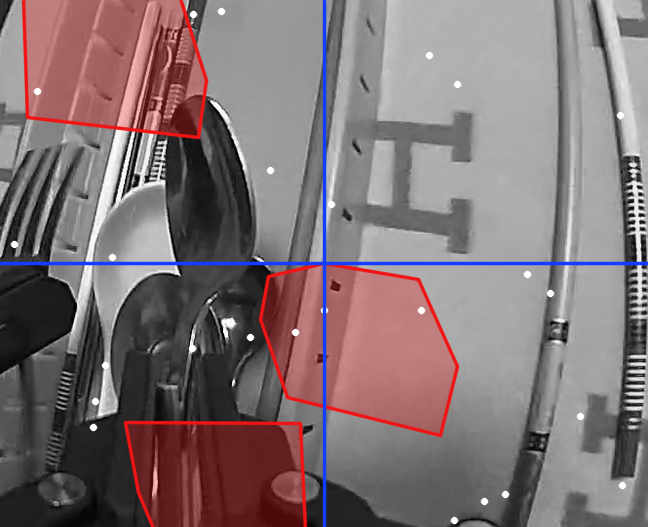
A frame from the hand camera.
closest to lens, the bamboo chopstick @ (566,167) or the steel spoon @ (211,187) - The steel spoon
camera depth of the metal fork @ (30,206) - 7 in
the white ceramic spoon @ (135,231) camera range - 7 in
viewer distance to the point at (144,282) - 8 in
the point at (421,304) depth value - 7 in
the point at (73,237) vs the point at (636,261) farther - The point at (73,237)
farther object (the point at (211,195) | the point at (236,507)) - The point at (211,195)
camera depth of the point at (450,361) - 7 in
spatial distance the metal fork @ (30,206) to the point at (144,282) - 2 in
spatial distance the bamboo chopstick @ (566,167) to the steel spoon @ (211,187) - 4 in
